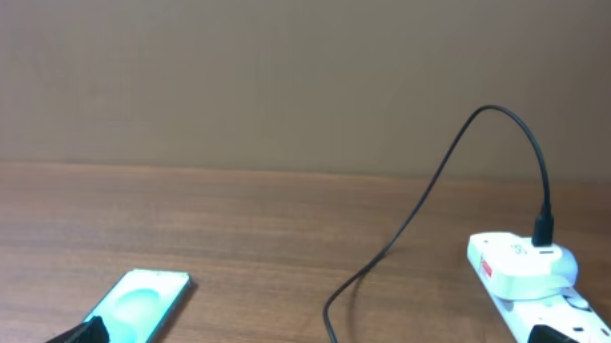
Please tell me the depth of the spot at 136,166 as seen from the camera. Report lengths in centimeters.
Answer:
69.8cm
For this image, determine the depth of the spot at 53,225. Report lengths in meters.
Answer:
0.532m
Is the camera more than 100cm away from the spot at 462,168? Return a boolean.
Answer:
False
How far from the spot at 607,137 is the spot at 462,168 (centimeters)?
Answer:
19.0cm
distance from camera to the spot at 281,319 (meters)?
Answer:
0.364m
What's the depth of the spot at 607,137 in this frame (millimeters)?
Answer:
565mm
